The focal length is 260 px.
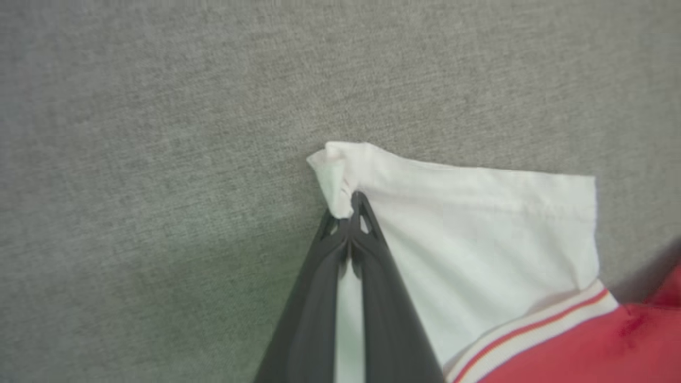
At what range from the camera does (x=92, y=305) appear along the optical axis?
3.71 inches

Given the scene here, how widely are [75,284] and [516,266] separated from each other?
0.573 feet

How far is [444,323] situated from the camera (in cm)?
11.1

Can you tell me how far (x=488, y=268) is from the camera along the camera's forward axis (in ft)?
0.359

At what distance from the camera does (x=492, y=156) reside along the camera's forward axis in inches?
4.15

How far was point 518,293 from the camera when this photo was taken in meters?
0.113

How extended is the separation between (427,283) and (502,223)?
40 mm

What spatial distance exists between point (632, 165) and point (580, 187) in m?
0.034

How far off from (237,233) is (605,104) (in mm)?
167

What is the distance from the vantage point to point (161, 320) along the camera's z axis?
98 mm

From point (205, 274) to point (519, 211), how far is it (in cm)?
12.8

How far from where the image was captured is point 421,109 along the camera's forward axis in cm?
10.0

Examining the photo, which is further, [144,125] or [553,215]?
[553,215]

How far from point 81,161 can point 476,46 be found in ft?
0.506

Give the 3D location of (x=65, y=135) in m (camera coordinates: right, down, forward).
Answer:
(-0.097, -0.020, 0.086)

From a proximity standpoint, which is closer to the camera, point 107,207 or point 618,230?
point 107,207

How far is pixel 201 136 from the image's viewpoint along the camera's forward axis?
0.091 metres

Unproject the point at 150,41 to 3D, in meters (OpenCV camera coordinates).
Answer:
(-0.066, -0.052, 0.087)

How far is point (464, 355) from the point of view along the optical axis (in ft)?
0.372

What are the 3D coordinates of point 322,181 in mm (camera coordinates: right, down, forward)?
(-6, -4, 95)
